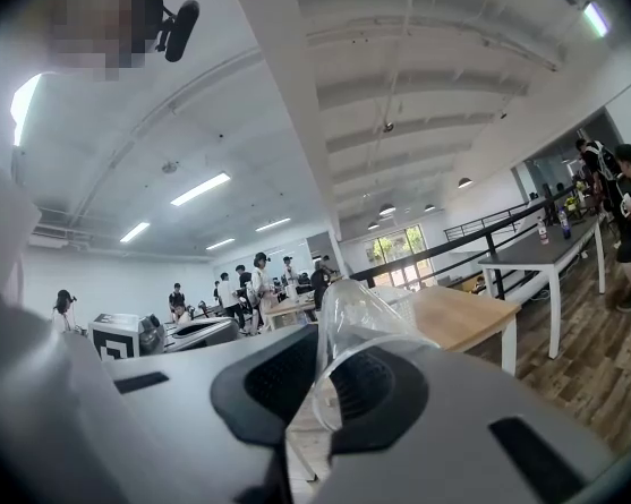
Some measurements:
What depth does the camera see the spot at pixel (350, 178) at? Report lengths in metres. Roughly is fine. I'd estimate 4.93 m.
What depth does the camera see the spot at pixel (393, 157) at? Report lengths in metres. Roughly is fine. I'd estimate 4.66 m.
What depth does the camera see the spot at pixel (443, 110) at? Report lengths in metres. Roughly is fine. I'd estimate 2.71 m.
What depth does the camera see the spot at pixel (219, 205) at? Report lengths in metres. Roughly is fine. I'd estimate 4.59 m.
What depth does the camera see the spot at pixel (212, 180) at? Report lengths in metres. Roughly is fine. I'd estimate 2.24 m.
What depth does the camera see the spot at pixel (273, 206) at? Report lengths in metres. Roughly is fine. I'd estimate 5.81 m.
